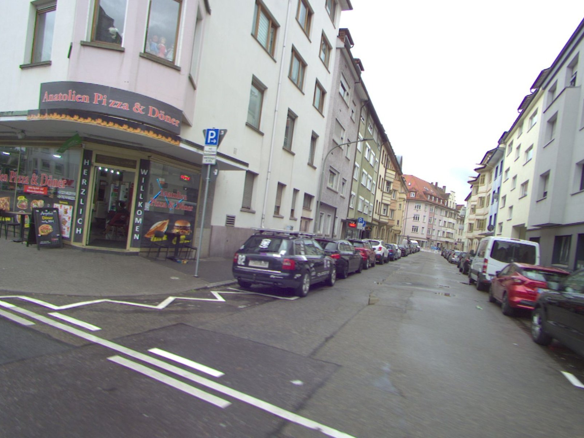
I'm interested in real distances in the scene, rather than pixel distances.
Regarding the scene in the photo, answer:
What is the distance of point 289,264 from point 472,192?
2609 inches

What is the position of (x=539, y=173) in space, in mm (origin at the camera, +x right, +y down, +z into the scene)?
(15668, -2742, 23110)

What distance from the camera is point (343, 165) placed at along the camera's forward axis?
28.1m

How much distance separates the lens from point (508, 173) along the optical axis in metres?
39.0

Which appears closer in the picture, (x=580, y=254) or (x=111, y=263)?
(x=111, y=263)

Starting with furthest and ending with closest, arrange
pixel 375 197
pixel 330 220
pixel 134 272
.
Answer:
1. pixel 375 197
2. pixel 330 220
3. pixel 134 272

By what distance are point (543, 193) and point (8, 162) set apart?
91.4ft

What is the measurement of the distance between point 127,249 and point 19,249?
7.92 ft

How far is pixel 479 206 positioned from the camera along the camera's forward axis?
54.6 m

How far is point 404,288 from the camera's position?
12.6m

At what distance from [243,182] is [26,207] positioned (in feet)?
23.6

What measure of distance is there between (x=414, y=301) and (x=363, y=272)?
6607 mm

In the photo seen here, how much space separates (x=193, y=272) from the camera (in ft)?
31.7

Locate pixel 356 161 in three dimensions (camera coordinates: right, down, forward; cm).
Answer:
(585, -504, 3323)

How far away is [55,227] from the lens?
9.44 meters

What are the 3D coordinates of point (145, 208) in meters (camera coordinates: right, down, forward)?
(-4.08, -0.26, 9.99)

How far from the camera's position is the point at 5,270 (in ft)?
22.7

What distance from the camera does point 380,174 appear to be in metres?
47.1

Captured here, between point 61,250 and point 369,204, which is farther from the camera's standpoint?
point 369,204

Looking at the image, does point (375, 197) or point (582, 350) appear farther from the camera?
point (375, 197)

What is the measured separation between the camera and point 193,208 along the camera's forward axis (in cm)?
1179

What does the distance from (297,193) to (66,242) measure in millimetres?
12954

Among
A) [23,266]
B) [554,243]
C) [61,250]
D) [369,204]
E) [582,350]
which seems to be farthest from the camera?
[369,204]
